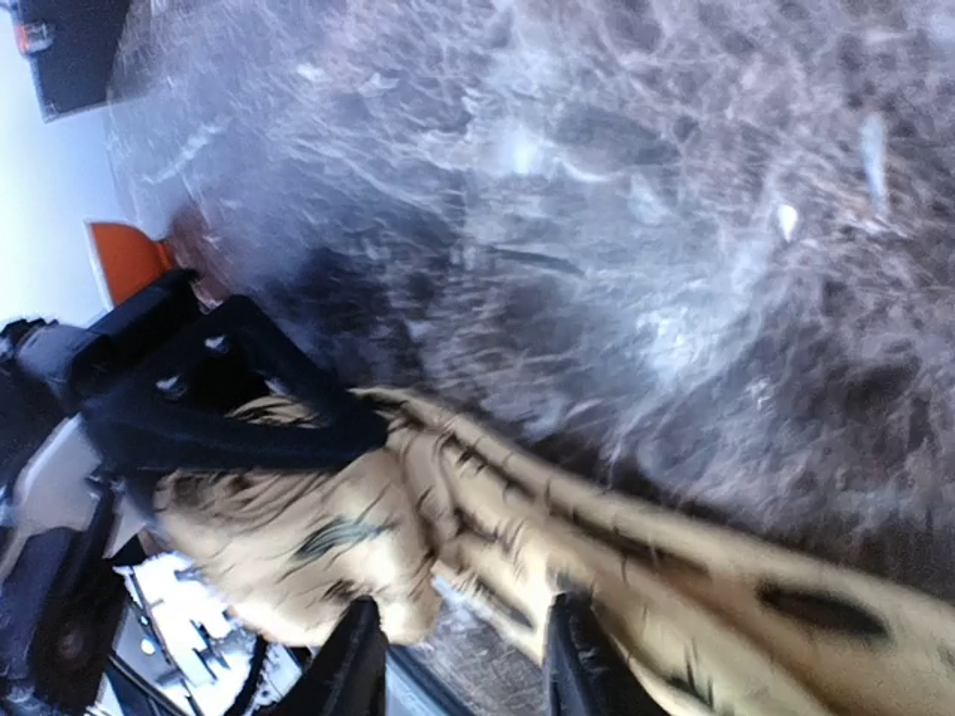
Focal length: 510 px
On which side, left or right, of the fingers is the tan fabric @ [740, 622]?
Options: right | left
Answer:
right
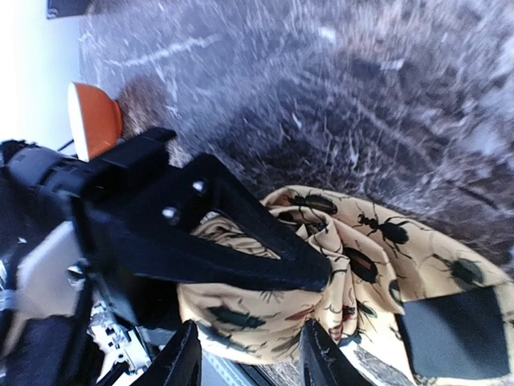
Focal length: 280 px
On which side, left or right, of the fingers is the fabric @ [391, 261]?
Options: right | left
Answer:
right
